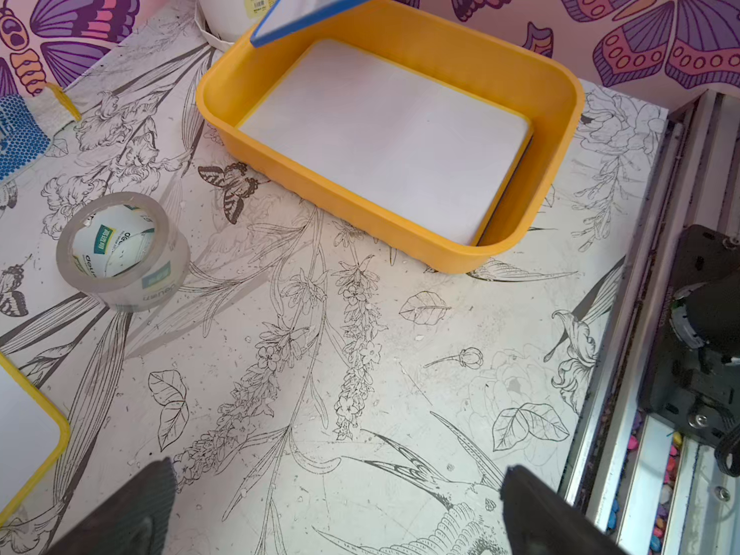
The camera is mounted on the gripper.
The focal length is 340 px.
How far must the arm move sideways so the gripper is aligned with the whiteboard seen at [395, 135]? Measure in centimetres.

Best guess: 6.6 centimetres right.

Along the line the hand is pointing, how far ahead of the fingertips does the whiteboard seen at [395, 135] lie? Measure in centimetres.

Roughly 35.6 centimetres ahead of the tips.

